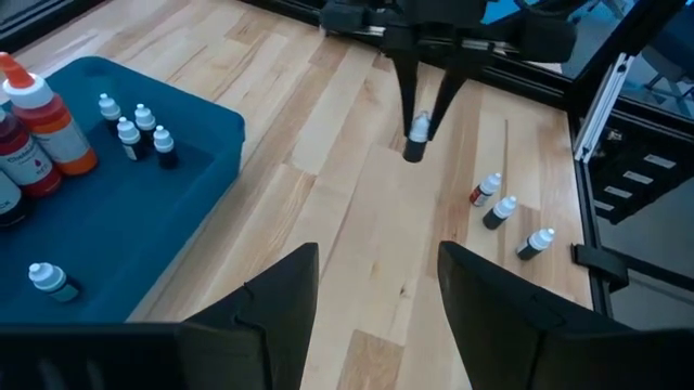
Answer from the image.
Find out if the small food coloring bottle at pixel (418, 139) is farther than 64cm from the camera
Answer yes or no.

no

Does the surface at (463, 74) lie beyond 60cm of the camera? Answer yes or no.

no

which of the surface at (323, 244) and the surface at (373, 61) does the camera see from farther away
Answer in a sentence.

The more distant is the surface at (373, 61).

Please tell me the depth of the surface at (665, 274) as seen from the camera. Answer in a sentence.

It's 153.5cm away.

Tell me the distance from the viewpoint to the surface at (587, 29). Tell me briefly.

About 286.2cm from the camera.

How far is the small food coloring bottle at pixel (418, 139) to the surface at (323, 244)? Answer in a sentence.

My estimate is 13.6cm.

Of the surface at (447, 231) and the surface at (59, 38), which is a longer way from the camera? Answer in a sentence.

It would be the surface at (59, 38).

